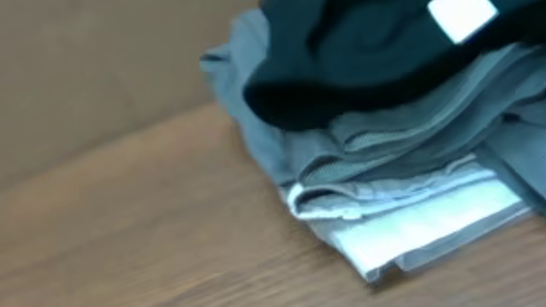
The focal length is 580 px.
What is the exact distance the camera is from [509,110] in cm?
36.3

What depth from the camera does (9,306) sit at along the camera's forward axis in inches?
18.94

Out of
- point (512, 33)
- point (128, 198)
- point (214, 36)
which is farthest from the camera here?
point (214, 36)

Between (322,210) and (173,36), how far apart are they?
297 millimetres

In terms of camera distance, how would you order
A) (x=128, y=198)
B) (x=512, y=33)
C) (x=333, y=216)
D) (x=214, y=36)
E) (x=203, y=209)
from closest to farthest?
(x=512, y=33) → (x=333, y=216) → (x=203, y=209) → (x=128, y=198) → (x=214, y=36)

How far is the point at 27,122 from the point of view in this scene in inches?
24.25

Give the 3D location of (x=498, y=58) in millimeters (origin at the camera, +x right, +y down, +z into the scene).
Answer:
(137, -58, 370)

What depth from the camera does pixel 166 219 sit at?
19.95 inches

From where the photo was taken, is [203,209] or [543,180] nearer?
[543,180]

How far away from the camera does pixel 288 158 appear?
0.385 m

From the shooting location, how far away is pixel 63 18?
1.843ft

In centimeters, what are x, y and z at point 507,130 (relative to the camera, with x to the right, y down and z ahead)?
(14.5, -1.4, 37.7)

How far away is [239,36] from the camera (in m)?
0.480

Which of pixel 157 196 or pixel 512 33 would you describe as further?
pixel 157 196

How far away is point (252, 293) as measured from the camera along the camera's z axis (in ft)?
1.350

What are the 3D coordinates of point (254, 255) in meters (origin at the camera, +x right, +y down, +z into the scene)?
(-0.015, 0.077, 0.440)

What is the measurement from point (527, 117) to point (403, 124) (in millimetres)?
72

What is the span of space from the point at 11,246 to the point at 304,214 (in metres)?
0.325

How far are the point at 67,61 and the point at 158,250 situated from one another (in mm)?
238

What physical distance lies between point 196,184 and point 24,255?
17.9 cm

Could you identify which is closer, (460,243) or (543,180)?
(543,180)

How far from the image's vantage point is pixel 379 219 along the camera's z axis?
1.273 ft

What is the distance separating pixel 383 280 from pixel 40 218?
0.361 meters
